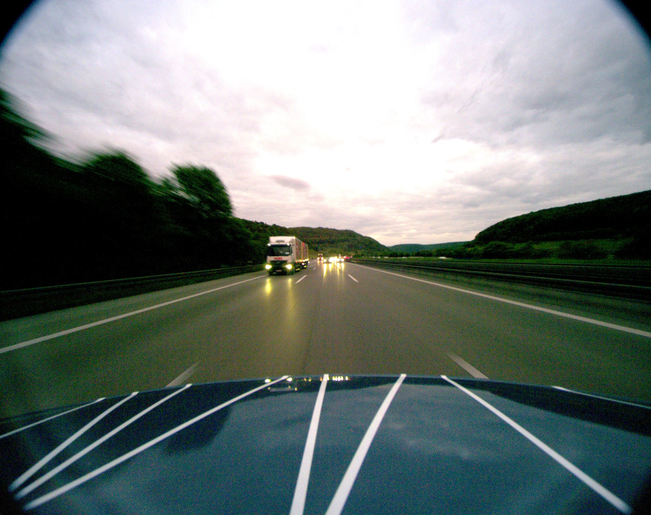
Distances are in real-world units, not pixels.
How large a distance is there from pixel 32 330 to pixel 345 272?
68.9 feet

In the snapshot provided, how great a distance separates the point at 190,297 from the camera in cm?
1020

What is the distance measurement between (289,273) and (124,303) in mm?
15043

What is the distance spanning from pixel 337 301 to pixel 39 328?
8.33m

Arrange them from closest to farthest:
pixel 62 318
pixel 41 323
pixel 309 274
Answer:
pixel 41 323 < pixel 62 318 < pixel 309 274

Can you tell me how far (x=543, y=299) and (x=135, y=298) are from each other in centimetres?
1670

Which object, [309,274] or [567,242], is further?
[567,242]

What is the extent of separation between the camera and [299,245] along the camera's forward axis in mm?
25117

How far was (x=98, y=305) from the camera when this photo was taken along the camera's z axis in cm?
881

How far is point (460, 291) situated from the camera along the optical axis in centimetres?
1060

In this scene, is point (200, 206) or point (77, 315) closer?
point (77, 315)

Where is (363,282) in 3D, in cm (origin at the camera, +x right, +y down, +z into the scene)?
(242, 147, 1506)

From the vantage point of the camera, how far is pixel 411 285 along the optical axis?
13.0 meters

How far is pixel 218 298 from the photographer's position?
9.94 meters

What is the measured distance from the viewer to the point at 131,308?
8.26 metres

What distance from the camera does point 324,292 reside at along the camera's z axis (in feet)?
37.5

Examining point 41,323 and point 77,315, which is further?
point 77,315

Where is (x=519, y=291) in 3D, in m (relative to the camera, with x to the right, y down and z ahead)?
(8.64, 1.41, 10.27)

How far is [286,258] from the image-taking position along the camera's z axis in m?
20.9

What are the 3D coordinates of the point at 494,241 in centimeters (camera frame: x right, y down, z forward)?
(5555, -623, 7573)

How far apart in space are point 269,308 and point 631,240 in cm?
7793

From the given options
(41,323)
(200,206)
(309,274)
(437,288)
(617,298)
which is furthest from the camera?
(200,206)

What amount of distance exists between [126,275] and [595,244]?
401 feet
